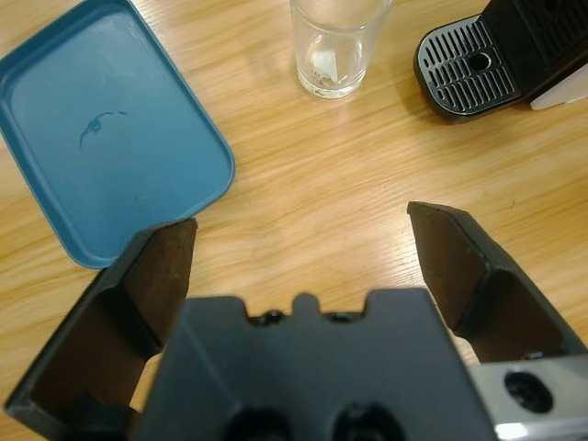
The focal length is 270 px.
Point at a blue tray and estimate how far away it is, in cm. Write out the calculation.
Location: (119, 153)
Edges: (27, 182), (182, 78)
Apparent span = sqrt((182 - 27)^2 + (182 - 78)^2) = 187 px
Physical span ≈ 17.2 cm
Depth = focal length * physical span / apparent span = 270 * 17.2 / 187 = 24.8 cm
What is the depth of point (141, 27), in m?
0.256
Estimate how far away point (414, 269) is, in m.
0.246
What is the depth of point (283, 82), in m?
0.258
